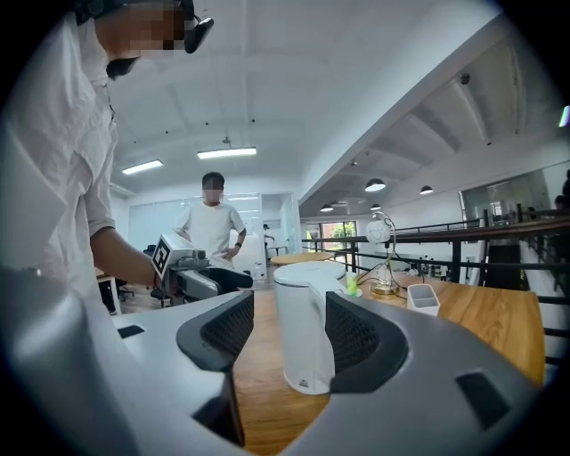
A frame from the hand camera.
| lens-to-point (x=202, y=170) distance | 334 centimetres. |
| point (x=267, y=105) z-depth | 218 centimetres. |
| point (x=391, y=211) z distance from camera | 566 centimetres. |
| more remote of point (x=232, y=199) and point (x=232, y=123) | Point (x=232, y=199). |
